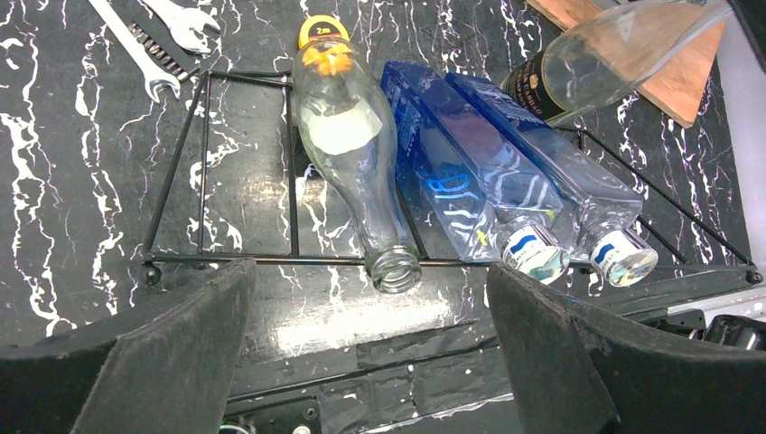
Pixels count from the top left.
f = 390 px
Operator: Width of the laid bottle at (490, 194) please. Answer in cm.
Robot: 7.5 cm
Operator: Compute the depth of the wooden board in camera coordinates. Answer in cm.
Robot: 62.1 cm
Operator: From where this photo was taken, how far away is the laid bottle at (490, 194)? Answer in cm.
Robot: 24.5 cm
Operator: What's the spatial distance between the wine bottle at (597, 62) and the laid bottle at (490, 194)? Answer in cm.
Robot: 21.1 cm
